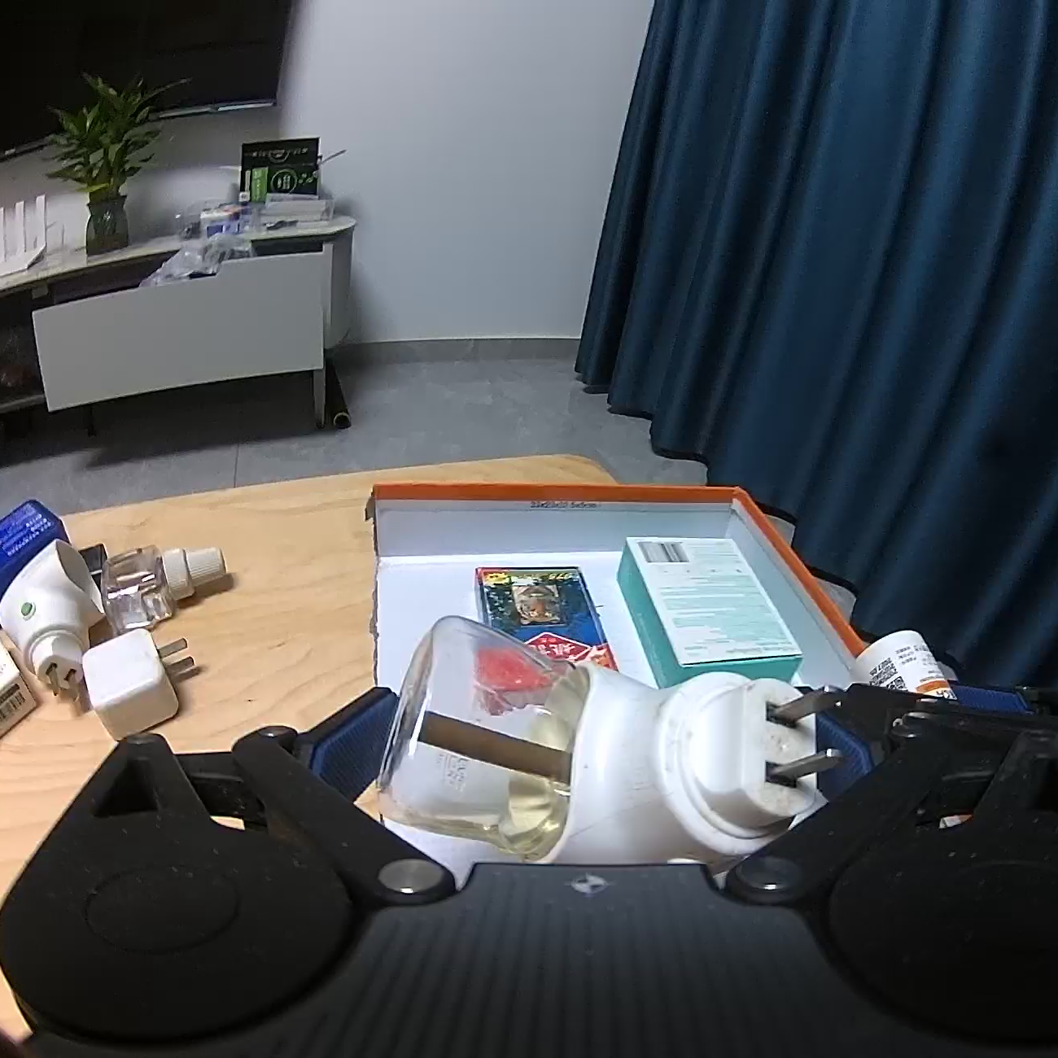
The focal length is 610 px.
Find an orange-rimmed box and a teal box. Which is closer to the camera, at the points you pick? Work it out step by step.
Orange-rimmed box: pixel (435, 534), depth ≈ 33.5 cm
Teal box: pixel (701, 611), depth ≈ 29.9 cm
Depths: 29.9 < 33.5
Closer to the camera: teal box
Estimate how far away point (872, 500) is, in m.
0.969
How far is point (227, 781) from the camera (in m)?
0.081
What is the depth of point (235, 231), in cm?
90.3
